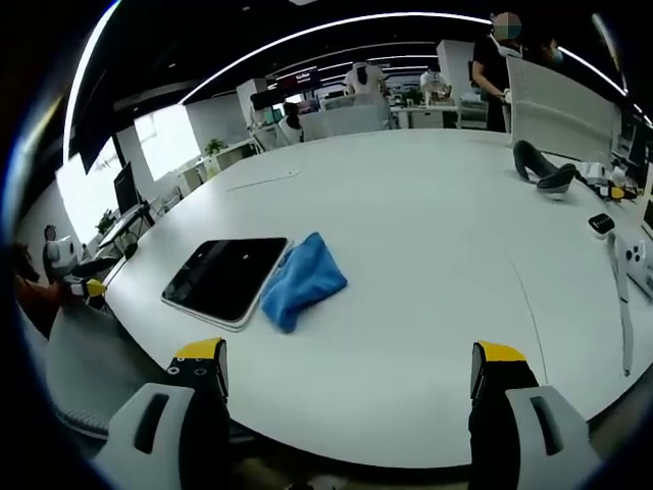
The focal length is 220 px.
So how long's the cloth @ (301, 281)?
about 10.3 centimetres
What's the z-distance of the cloth @ (301, 281) from the camera?
about 22.7 centimetres
